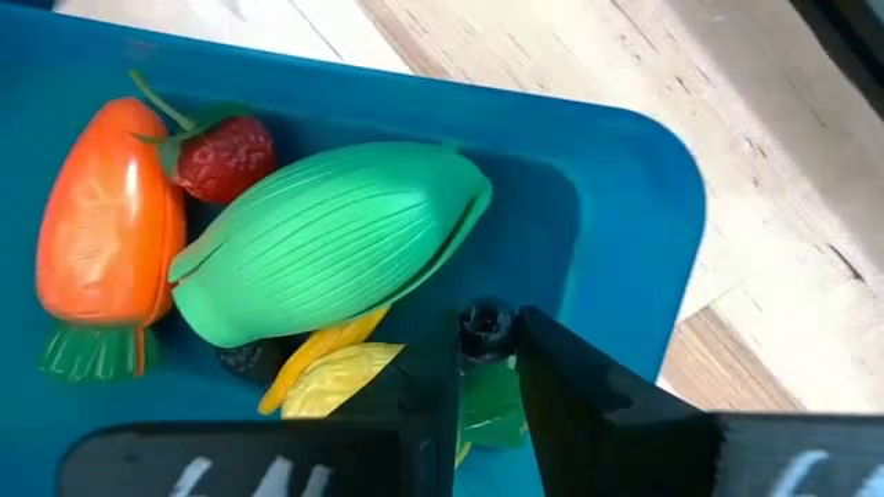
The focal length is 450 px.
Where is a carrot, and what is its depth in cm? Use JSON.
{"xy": [112, 229], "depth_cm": 13.5}
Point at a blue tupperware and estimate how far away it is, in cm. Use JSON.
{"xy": [578, 247], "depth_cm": 14.6}
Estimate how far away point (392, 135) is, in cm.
14.6
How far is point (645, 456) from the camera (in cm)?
4.7
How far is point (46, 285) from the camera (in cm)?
13.4
